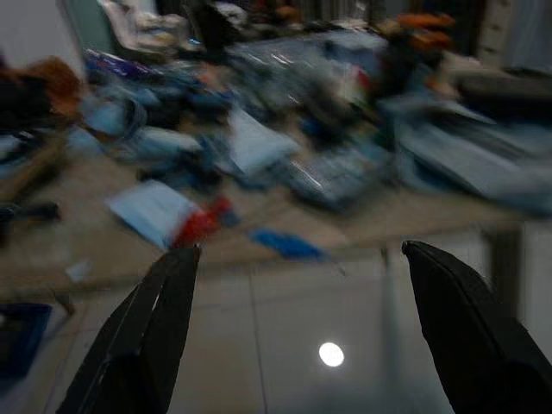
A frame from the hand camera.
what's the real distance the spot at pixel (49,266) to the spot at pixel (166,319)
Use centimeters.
25.9
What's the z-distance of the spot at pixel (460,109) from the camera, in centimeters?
38.6
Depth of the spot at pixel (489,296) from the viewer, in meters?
0.077
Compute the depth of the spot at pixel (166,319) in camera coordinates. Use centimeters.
8.0
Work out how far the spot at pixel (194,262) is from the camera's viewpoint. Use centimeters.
10.3
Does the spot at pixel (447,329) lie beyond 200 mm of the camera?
No.
